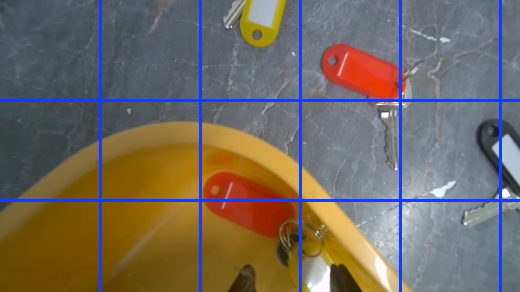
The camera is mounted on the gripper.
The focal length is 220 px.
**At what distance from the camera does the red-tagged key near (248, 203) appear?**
The camera is 11.6 centimetres from the red-tagged key near (248, 203).

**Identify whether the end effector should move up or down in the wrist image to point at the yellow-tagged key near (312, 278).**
It has to go down to point at the yellow-tagged key near (312, 278).

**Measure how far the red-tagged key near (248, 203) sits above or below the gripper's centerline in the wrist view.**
You need 1.2 centimetres up.

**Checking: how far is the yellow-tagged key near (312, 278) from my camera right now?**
11.4 centimetres, roughly.

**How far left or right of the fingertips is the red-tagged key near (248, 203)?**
Around 2.3 centimetres to the left.

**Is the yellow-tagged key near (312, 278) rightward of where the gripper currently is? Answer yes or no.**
Yes

